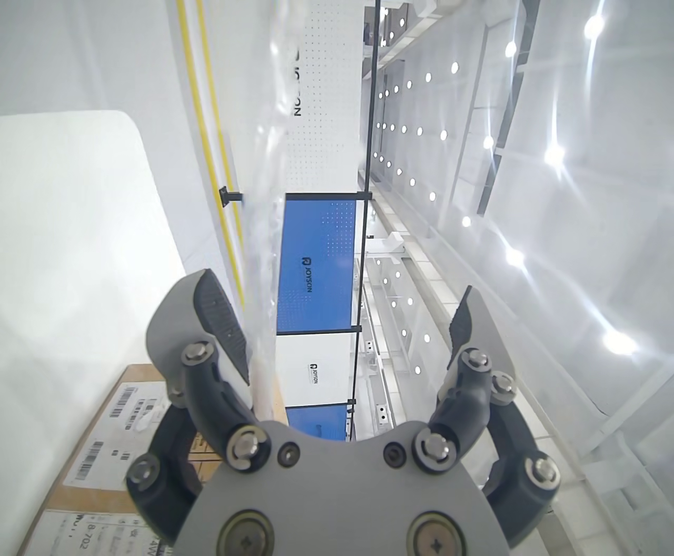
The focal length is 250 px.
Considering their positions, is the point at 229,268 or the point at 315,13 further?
the point at 229,268

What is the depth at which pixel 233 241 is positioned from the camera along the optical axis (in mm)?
2111

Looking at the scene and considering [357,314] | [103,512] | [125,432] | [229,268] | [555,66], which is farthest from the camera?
[555,66]

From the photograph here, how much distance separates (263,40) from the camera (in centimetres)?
142.5

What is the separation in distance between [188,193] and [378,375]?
7104 millimetres

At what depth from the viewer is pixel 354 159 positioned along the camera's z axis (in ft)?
6.279

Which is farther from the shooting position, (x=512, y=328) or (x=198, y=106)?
(x=512, y=328)

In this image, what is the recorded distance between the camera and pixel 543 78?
16.713 ft

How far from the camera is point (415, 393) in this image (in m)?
7.762

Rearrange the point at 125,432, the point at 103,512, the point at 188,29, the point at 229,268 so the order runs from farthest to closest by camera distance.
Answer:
the point at 229,268 → the point at 188,29 → the point at 125,432 → the point at 103,512

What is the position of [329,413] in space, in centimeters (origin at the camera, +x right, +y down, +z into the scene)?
(-19.4, 193.0, 355.3)

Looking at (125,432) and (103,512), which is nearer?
(103,512)

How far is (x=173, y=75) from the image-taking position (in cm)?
125.1

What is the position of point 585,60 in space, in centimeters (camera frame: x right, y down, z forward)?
(477.8, -429.9, 428.4)

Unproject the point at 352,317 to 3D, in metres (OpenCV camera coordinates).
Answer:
(0.107, 0.424, 2.735)

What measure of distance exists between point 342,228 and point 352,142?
68.1 cm

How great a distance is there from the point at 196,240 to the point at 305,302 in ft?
4.105

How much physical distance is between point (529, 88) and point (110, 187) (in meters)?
8.088

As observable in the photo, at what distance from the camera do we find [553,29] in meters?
4.626

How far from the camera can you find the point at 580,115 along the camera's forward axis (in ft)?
15.165

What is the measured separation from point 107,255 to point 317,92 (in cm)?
182.0

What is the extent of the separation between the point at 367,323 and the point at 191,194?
7220 mm

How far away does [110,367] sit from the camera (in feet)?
0.828
